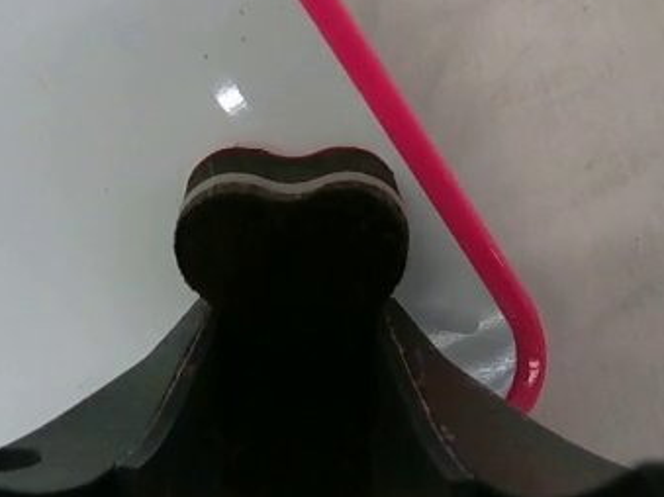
Q1. depth check: the point at (x=102, y=143) vs the point at (x=584, y=196), which is farther
A1. the point at (x=584, y=196)

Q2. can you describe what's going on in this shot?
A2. a dark object with a rounded, two-lobed end and a pale stripe sits in the middle, between two dark gripper fingers coming up from the bottom. behind it is a smooth, pale, glossy surface with a bright reflection, edged by a pinkish-red bar. to the right of the bar there's a plain beige-grey surface.

Q3. Looking at this photo, is the point at (x=34, y=192) or the point located at (x=292, y=241) farther from where the picture was taken?
A3. the point at (x=34, y=192)

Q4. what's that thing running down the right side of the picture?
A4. it's a shiny pinkish-red rod or rim that bends near its lower end.

Q5. The point at (x=42, y=347) vs the point at (x=143, y=108): how much deeper into the scene is the first? In cm, please.
A5. 2.2 cm

Q6. I'm wondering how far the point located at (x=292, y=241) is from the point at (x=584, y=196). In cm, please.
A6. 9.1 cm

